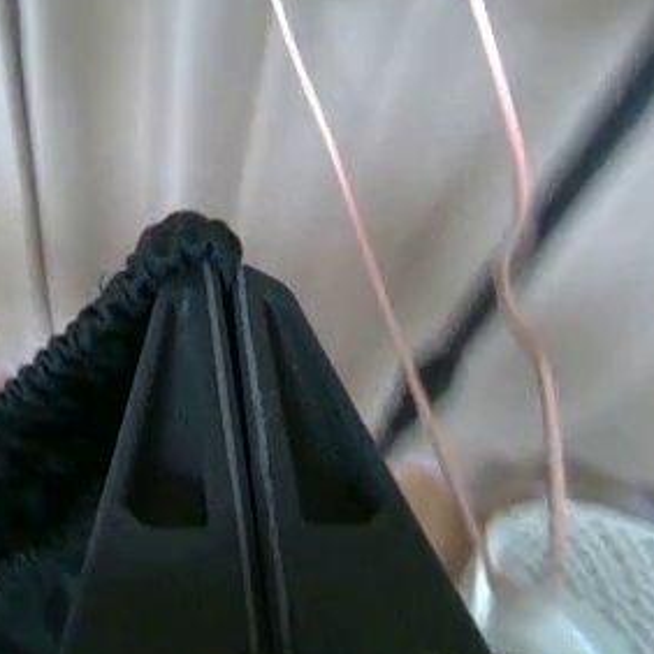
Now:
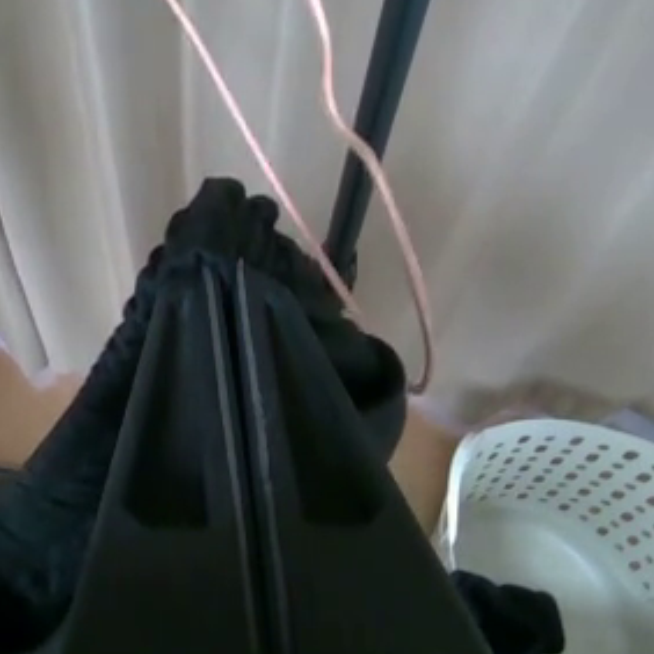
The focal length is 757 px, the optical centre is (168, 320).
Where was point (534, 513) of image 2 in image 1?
[550, 600]
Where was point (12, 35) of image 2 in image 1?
[89, 80]
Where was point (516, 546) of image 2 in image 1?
[528, 628]
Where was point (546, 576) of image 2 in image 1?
out of view
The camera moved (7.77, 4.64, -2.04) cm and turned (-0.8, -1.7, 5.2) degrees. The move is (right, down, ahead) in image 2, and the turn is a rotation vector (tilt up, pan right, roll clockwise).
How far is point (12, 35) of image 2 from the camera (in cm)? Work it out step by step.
In image 1: (89, 80)
Lens distortion: small
Without the rotation = (89, 80) rotated by (0.8, 1.7, -5.2) degrees = (89, 76)
Disparity in x = 89 - 12 = 77 px
Pixels from centre = 89 - 168 = -79 px
Depth = (focal length × move right - pixels from centre × move ahead) / disparity = (757 × 7.77 - (-79) × (-2.04)) / 77 = (5881.89 - 161.16) / 77 = 5720.73 / 77 = 74.3 cm
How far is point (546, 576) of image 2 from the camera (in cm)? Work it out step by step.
In image 1: out of view, so can't triangulate
Depth ≈ 116.5 cm
